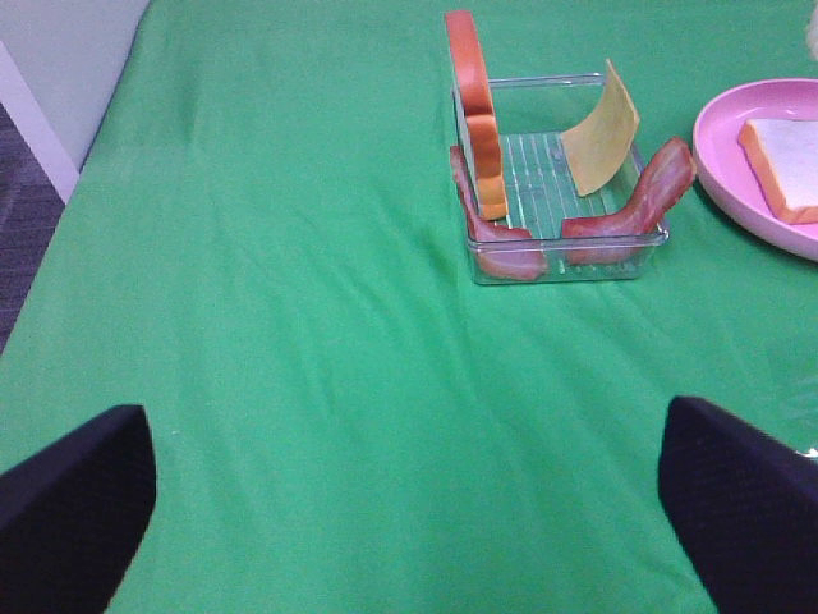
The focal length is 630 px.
- fingertip-to-reddish bacon strip at (524, 262) distance (cm): 33.5
